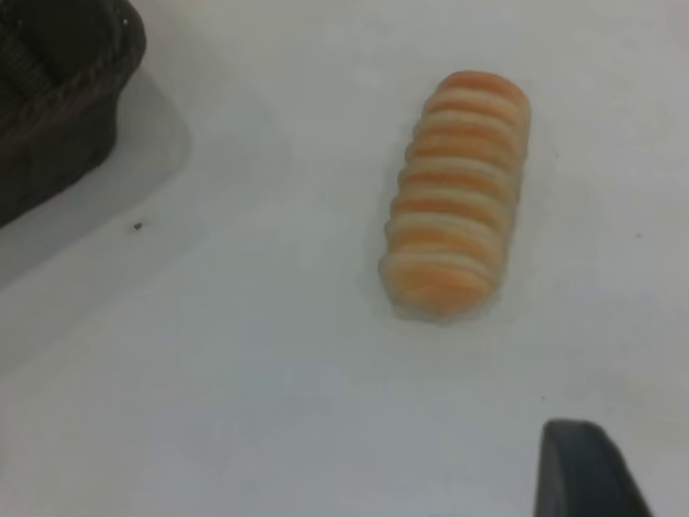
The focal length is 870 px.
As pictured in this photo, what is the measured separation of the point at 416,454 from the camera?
0.418 metres

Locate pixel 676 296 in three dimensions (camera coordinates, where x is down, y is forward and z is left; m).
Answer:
(0.020, 0.454, -0.171)

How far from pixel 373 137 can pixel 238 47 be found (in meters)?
0.114

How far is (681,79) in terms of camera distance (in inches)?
20.73

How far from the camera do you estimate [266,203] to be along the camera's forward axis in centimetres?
49.6

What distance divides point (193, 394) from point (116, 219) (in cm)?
12.1

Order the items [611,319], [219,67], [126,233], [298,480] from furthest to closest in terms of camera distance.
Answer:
[219,67] > [126,233] > [611,319] > [298,480]

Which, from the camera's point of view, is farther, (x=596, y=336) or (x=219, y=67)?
(x=219, y=67)

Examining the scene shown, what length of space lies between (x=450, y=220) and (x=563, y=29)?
190mm

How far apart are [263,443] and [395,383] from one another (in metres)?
0.072

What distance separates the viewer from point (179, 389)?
441 mm

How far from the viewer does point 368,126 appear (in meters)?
0.520

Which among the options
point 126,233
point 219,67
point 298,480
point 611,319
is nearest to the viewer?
point 298,480

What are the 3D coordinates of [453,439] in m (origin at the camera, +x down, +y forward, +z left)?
(0.088, 0.421, -0.053)

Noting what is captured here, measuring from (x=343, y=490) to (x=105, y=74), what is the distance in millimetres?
236

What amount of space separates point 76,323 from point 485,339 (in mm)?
216

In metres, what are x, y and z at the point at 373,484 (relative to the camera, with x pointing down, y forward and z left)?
(0.107, 0.412, -0.014)

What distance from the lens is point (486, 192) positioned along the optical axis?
17.65 inches

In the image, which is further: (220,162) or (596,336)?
(220,162)

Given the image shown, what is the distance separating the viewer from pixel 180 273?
1.561 ft

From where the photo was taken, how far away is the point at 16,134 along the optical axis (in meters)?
0.417

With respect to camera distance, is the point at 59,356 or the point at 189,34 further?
the point at 189,34

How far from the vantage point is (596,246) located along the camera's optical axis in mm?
471
